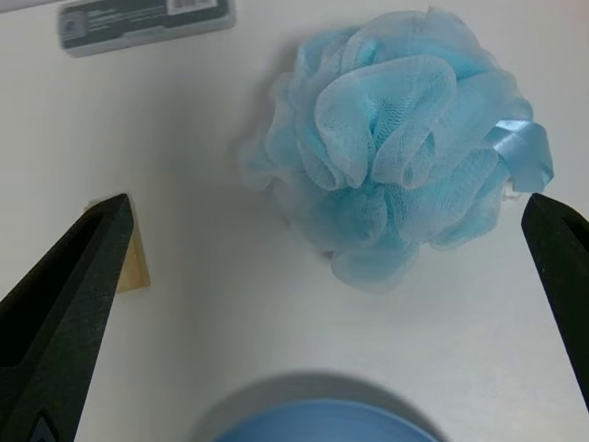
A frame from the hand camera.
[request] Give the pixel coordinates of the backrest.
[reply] backrest not found
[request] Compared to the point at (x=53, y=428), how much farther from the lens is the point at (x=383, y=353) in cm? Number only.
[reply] 24.6
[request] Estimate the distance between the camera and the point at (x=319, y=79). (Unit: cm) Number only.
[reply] 25.4
